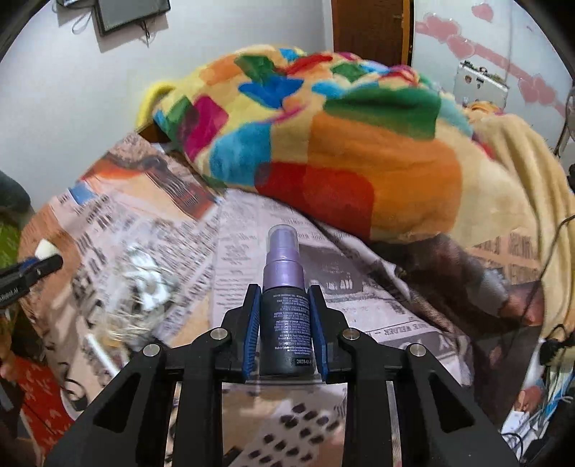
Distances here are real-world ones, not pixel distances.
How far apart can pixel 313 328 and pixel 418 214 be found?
0.600ft

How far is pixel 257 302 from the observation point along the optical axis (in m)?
0.107

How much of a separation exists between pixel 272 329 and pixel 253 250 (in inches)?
5.08

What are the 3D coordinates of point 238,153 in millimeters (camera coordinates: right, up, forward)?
(-64, 130, 321)

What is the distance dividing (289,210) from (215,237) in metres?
0.107

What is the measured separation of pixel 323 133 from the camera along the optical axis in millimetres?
245

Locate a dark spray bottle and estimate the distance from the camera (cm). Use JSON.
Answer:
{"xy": [285, 316], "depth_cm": 9.8}

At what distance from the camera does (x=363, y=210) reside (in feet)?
0.775

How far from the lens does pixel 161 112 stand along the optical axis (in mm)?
520

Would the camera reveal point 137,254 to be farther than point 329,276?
Yes

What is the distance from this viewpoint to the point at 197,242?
9.13 inches

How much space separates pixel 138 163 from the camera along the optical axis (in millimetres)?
482

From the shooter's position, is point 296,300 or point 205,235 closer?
point 296,300

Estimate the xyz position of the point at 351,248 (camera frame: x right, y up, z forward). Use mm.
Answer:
(76, -11, 228)

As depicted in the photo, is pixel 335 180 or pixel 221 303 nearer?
pixel 221 303

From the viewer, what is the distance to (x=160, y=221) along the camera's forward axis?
0.860ft

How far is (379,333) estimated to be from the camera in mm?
160

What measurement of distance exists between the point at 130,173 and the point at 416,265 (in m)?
0.516
